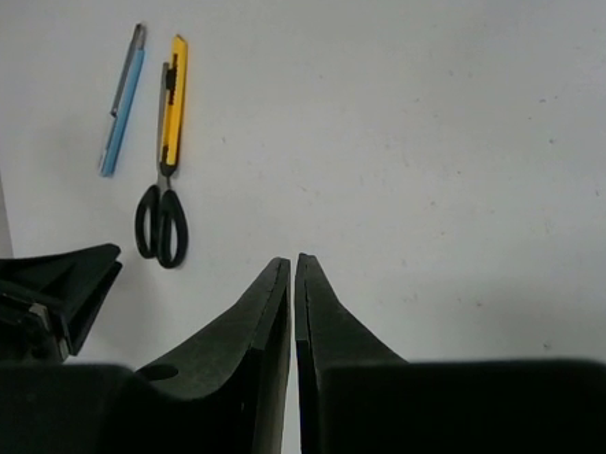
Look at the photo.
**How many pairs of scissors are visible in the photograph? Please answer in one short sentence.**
There is one pair of scissors visible.

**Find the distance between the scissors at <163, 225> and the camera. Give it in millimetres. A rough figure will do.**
426 millimeters

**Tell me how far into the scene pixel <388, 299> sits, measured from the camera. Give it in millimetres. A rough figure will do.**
298 millimeters

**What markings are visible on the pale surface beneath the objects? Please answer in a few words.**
Scattered small dark specks

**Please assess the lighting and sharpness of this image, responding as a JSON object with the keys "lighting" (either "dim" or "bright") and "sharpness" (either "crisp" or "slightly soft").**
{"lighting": "dim", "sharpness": "slightly soft"}

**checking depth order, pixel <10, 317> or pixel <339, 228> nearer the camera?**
pixel <339, 228>

